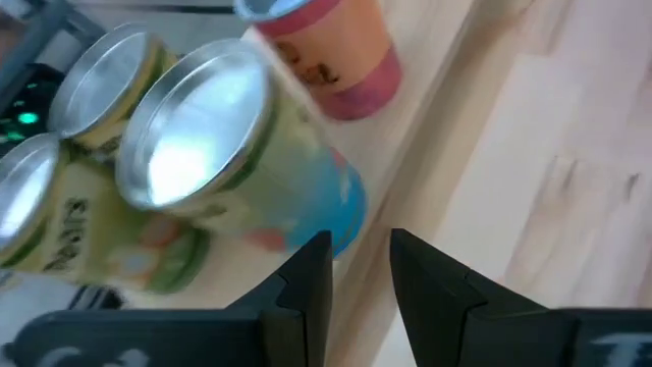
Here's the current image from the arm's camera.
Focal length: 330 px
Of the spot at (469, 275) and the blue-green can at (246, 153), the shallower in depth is the spot at (469, 275).
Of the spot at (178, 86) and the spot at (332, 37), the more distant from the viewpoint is the spot at (332, 37).
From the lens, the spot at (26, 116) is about 199.3 centimeters away.
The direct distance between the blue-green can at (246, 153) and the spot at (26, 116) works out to 265.8 centimeters.
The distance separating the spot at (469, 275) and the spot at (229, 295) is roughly 16.0 centimeters.
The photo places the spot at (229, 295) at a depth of 19.6 centimeters.
